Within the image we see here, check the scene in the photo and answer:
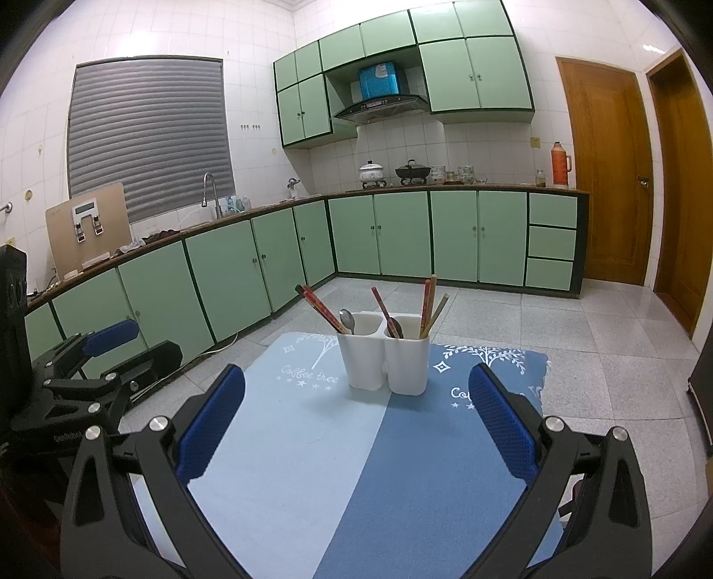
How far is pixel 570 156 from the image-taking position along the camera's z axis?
4.658ft

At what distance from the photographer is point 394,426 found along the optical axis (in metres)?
0.385

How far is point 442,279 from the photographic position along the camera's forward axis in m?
2.106

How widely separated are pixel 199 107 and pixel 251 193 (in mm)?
987

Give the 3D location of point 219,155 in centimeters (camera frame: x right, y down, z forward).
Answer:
(-117.5, -116.7, 190.9)

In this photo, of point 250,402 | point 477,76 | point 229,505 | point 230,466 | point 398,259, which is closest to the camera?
point 229,505

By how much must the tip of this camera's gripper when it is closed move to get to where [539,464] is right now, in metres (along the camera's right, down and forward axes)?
(0.049, 0.011, -0.078)

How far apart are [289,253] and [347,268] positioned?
26.13 inches

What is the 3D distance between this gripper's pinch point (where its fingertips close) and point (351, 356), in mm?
324

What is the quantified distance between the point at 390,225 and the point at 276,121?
165.9 cm

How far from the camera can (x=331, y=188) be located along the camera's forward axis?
288.1 centimetres

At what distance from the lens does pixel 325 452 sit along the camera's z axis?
0.351m

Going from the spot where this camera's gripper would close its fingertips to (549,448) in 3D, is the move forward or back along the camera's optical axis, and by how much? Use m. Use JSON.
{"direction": "back", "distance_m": 0.077}

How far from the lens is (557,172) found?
1.418 metres

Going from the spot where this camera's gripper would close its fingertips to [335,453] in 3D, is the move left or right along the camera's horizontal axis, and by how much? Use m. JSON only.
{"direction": "left", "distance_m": 0.033}

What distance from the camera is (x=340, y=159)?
2.690 metres

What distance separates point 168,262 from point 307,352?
117.5 centimetres

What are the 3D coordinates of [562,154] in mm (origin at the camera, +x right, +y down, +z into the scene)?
(1444, -970, 1336)

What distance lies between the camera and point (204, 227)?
141.1 cm

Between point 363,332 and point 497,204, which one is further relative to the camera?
point 497,204

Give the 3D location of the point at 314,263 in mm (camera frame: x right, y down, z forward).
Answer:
(-369, -243, 2317)

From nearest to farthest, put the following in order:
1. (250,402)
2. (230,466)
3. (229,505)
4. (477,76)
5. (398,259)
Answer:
(229,505), (230,466), (250,402), (477,76), (398,259)

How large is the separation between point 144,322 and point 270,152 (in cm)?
199.0

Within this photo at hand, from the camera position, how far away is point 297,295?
2184mm

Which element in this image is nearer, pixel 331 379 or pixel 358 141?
pixel 331 379

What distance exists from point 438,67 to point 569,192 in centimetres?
130.2

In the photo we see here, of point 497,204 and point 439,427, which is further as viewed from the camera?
point 497,204
